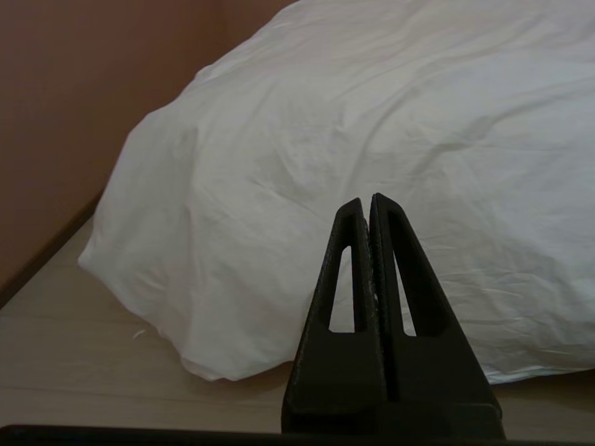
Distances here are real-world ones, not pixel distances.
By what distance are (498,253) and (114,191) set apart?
0.585 m

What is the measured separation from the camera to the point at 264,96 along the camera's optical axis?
58.0cm

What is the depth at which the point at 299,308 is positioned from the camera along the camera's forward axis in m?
0.541

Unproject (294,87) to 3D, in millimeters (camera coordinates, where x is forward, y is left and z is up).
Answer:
(572, 3, 191)

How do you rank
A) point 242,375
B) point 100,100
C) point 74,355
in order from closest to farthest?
point 242,375, point 74,355, point 100,100

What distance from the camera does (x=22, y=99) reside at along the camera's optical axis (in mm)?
1230

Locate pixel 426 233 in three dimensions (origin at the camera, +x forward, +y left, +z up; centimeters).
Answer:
(51.5, -16.9, -1.4)

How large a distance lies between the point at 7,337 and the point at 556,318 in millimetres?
1215

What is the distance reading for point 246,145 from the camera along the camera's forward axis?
0.560 metres

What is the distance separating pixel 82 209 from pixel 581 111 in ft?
4.838

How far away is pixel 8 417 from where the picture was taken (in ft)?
2.853

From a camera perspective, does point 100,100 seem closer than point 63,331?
No

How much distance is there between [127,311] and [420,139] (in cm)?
89.2

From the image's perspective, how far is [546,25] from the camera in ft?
2.330

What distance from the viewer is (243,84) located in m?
0.618

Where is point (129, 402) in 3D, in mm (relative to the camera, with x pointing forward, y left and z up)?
(869, 349, -378)

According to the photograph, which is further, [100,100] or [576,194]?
[100,100]

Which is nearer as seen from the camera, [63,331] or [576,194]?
[576,194]

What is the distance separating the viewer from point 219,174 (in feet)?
1.853

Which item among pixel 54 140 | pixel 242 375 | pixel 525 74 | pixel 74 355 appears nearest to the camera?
pixel 525 74

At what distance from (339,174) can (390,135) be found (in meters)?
0.080

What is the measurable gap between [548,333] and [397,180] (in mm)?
278

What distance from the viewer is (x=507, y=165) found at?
47.1cm
